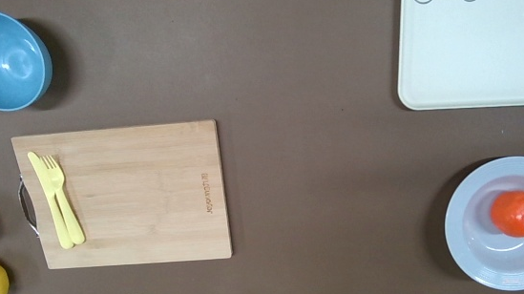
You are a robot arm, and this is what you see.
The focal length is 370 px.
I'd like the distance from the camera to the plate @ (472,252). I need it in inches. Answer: 24.9 inches
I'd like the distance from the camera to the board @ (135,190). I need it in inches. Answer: 24.0 inches
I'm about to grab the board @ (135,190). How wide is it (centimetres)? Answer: 23.9 centimetres
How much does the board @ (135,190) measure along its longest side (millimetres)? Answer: 353 millimetres
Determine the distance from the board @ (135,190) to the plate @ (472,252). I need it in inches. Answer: 22.9 inches
